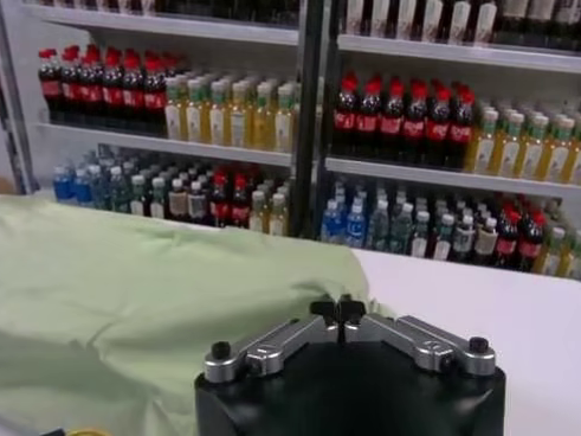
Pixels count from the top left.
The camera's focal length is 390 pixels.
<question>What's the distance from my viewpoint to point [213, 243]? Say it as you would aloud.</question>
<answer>Fifty-four centimetres</answer>
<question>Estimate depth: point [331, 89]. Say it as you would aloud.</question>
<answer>One hundred fifteen centimetres</answer>
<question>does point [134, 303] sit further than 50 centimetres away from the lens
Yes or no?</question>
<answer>No</answer>
